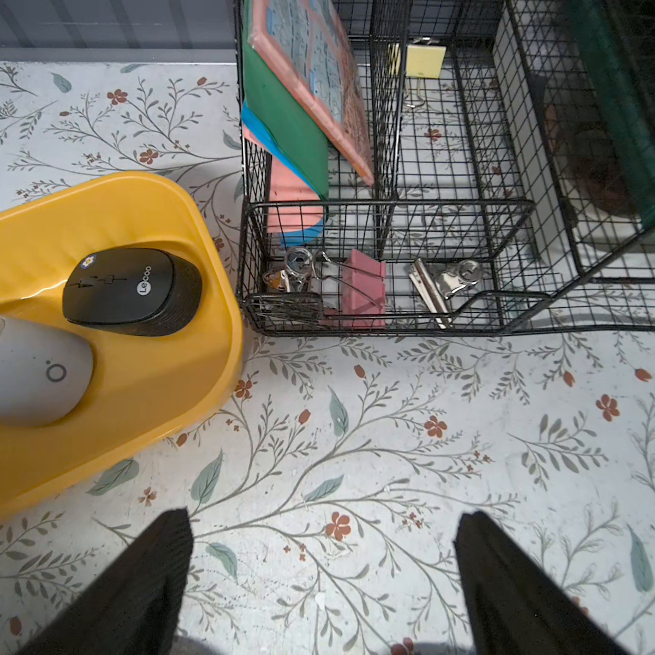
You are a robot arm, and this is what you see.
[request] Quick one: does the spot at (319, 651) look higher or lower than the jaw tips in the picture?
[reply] lower
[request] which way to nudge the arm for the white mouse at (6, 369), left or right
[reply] left
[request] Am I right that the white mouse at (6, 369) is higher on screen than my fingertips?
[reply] yes
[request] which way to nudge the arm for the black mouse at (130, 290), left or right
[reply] left
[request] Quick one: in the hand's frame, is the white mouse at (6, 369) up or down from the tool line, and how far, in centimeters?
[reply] down: 3.6
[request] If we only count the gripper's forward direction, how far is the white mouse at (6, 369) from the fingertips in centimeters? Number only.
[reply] 12.2
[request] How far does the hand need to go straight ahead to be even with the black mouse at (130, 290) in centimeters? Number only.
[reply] 17.3
